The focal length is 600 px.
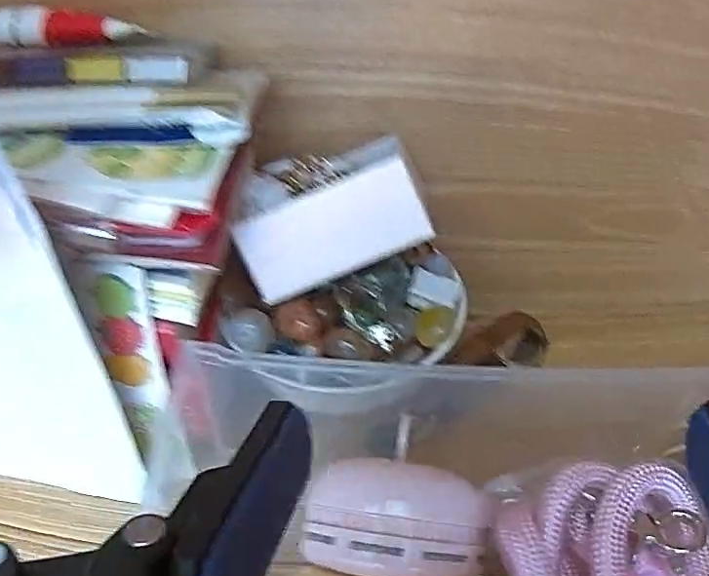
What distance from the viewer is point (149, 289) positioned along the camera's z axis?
19.8 cm

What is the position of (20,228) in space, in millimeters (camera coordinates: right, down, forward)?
(-92, -14, 144)

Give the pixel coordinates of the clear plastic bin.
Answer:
(499,393)

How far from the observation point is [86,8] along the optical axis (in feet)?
0.771

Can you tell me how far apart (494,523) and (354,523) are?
4.3 centimetres

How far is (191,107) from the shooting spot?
190 mm

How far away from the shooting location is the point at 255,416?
22.3 centimetres

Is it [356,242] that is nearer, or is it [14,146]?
[14,146]

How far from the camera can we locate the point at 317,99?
26.6cm

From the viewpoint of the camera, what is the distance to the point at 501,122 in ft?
0.886

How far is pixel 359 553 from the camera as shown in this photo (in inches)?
6.50

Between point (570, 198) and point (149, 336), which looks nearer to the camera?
point (149, 336)

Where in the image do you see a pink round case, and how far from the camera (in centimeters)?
[392, 519], 16.8 centimeters

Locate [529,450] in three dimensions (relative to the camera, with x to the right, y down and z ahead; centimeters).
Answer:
(6.8, 6.6, 22.8)

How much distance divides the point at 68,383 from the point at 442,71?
201 mm

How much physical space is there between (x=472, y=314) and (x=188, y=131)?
0.659ft

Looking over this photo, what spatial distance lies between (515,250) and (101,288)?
0.212 metres

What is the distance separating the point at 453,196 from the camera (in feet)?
0.968

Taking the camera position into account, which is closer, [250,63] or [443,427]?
[443,427]
